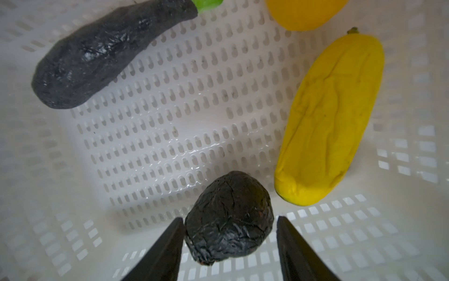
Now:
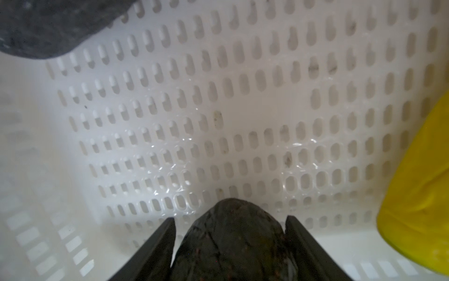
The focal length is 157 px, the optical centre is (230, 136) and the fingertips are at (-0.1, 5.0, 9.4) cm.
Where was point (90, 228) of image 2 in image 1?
[99, 214]
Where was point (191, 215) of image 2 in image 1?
[166, 197]
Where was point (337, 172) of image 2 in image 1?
[253, 157]
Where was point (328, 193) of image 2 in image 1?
[251, 171]
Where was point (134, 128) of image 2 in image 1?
[124, 142]
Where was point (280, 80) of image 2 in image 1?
[207, 104]
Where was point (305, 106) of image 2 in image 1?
[224, 118]
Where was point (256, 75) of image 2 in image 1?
[193, 103]
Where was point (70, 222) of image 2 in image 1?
[86, 209]
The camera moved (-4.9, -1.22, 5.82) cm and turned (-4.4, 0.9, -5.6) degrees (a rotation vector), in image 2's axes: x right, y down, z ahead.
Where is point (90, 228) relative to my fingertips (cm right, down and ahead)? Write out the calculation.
Match in image 1: (99, 214)
Lens distortion: small
Without the rotation = (99, 214) rotated by (4.4, -0.9, 5.6) degrees = (93, 188)
Parallax in y = 188 − 228 = -40 px
Pixels from centre = 188 − 136 = 52 px
Depth = (focal length × move down − pixels from centre × move ahead) / parallax = (157 × (-1.22) − 52 × 5.82) / (-40) = (-191.54 − 302.64) / (-40) = -494.18 / (-40) = 12.4 cm
Right of the camera ≈ -11.1 cm
Down from the camera ≈ 6.8 cm
From the fingertips = (right, down, depth) − fingertips = (-11.1, 6.8, 12.4) − (-0.1, 5.0, 9.4) = (-11.0, 1.8, 3.0) cm
Between the fingers? no
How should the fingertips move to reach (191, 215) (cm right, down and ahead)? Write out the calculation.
Match in image 1: (166, 197)
Lens distortion: small
Without the rotation = (166, 197) rotated by (4.4, -0.9, 5.6) degrees = (160, 177)
Parallax in y = 177 − 215 = -38 px
Pixels from centre = 177 − 136 = 41 px
Depth = (focal length × move down − pixels from centre × move ahead) / parallax = (157 × (-1.22) − 41 × 5.82) / (-38) = (-191.54 − 238.62) / (-38) = -430.16 / (-38) = 11.3 cm
Right of the camera ≈ -2.8 cm
Down from the camera ≈ 5.3 cm
From the fingertips = (right, down, depth) − fingertips = (-2.8, 5.3, 11.3) − (-0.1, 5.0, 9.4) = (-2.7, 0.3, 1.9) cm
Between the fingers? no
